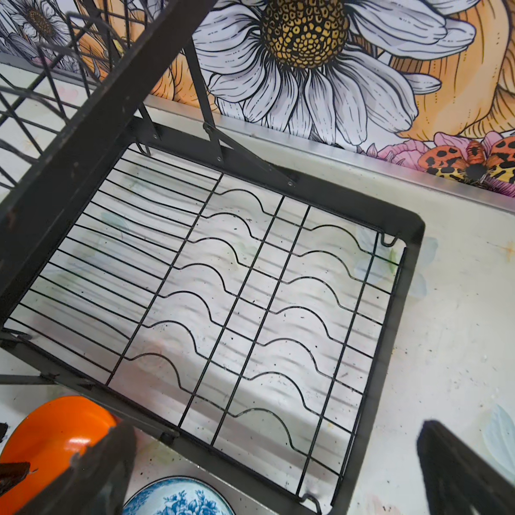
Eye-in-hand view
Pushed sideways the long way to the frame's border, which border does the orange bowl at 69,422 hit, right or left?
A. right B. left
A
Would a small pan to the left move the orange bowl at 69,422 closer to the edge of the picture?
A. yes B. no
B
